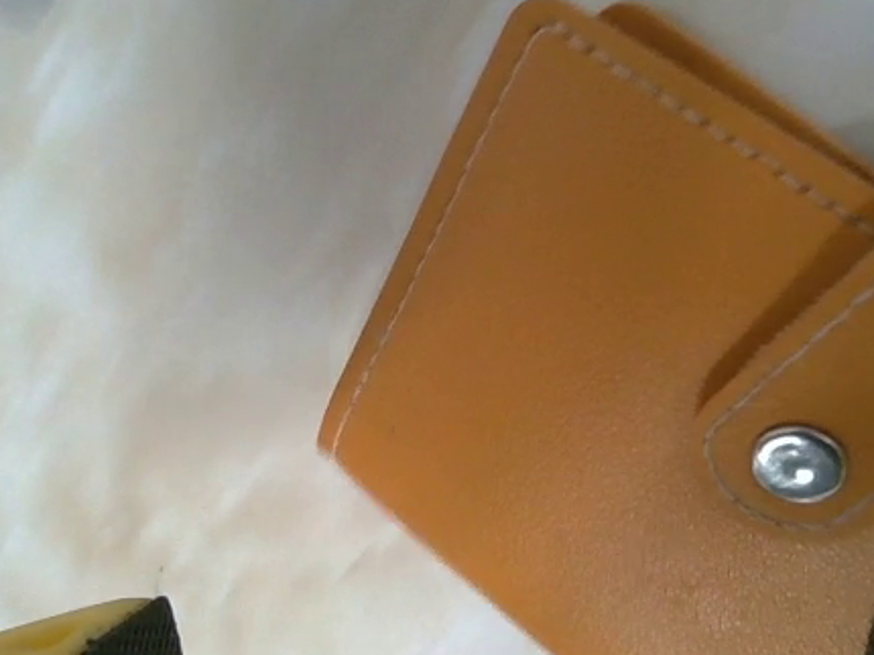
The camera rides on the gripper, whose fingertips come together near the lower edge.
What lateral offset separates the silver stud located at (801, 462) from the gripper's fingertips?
right 0.03 meters
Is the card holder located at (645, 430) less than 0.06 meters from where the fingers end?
yes
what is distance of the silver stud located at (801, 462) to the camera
0.09 meters
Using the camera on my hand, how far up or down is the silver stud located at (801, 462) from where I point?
up 0.02 meters
